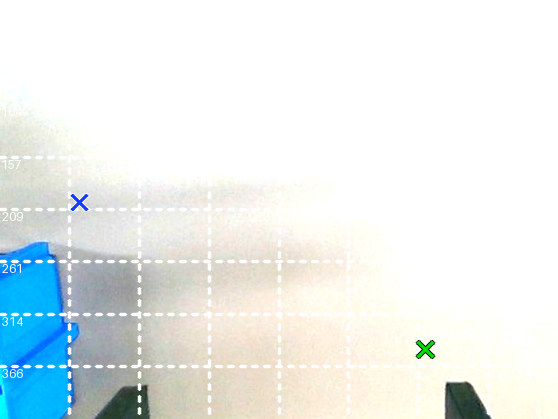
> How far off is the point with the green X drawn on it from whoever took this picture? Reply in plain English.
The estimated depth of the point with the green X drawn on it from the camera is 64.7 cm.
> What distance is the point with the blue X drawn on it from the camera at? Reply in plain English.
Seen from the camera, the point with the blue X drawn on it lies at a depth of 68.1 cm.
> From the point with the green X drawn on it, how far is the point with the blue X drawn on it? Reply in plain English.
The 3D distance between the point with the green X drawn on it and the point with the blue X drawn on it comes to 49.2 cm.
